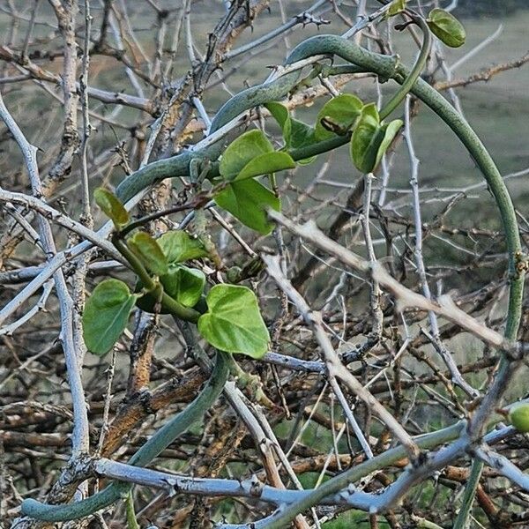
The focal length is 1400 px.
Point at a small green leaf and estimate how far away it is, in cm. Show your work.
Position in the image: (107, 315)
Edges: (93, 353), (119, 280)
Size in the image = √((119 - 93)² + (353 - 280)²) = 77 px
Physical size ≈ 4.6 cm
Distance from the camera = focal length × physical size / size in the image = 1400 × 4.6 / 77 = 83.6 cm
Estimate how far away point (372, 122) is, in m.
0.879
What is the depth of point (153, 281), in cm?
84.1
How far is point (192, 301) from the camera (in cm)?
88.3
